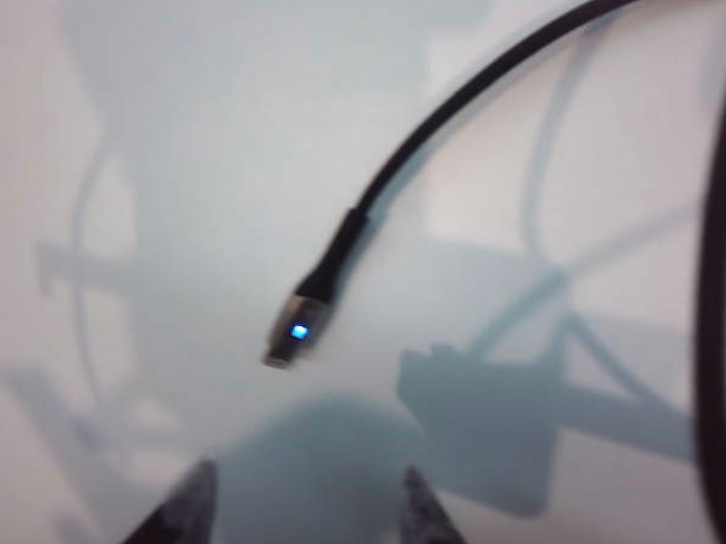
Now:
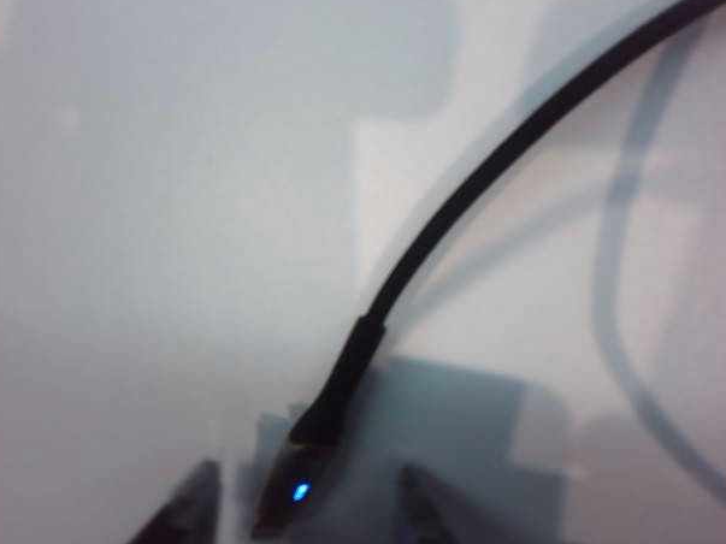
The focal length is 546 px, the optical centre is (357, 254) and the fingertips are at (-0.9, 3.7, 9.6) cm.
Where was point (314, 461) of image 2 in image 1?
[311, 311]
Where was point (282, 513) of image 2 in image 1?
[286, 348]
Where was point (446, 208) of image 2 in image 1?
[415, 134]
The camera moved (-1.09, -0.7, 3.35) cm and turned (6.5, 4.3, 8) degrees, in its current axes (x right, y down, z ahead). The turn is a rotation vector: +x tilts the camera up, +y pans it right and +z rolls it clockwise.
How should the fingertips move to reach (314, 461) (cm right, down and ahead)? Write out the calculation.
Match in image 1: (311, 311)
Lens distortion: small
Without the rotation = (311, 311) rotated by (-6.5, -4.3, -8) degrees = (281, 384)
Disparity in y = 384 - 461 = -77 px
Pixels from centre = 384 - 254 = 130 px
Depth = (focal length * move down - pixels from centre * move ahead) / disparity = (546 * (-0.7) - 130 * 3.35) / (-77) = (-382.2 - 435.5) / (-77) = -817.7 / (-77) = 10.6 cm
Right of the camera = (x - centre x) * depth / focal length = (314 - 357) * 10.6 / 546 = -0.8 cm
Down from the camera = (y - centre y) * depth / focal length = (461 - 254) * 10.6 / 546 = 4.0 cm
From the fingertips = (right, down, depth) - fingertips = (-0.8, 4.0, 10.6) - (-0.9, 3.7, 9.6) = (0.1, 0.3, 1.0) cm
Between the fingers? maybe
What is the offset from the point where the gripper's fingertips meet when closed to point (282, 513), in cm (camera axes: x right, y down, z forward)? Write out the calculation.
Match in image 1: (286, 348)
Lens distortion: small
Without the rotation = (286, 348) rotated by (-6.5, -4.3, -8) degrees = (260, 427)
Disparity in y = 427 - 513 = -86 px
Pixels from centre = 427 - 254 = 173 px
Depth = (focal length * move down - pixels from centre * move ahead) / disparity = (546 * (-0.7) - 173 * 3.35) / (-86) = (-382.2 - 579.55) / (-86) = -961.75 / (-86) = 11.2 cm
Right of the camera = (x - centre x) * depth / focal length = (282 - 357) * 11.2 / 546 = -1.5 cm
Down from the camera = (y - centre y) * depth / focal length = (513 - 254) * 11.2 / 546 = 5.3 cm
From the fingertips = (right, down, depth) - fingertips = (-1.5, 5.3, 11.2) - (-0.9, 3.7, 9.6) = (-0.6, 1.6, 1.6) cm
Between the fingers? no
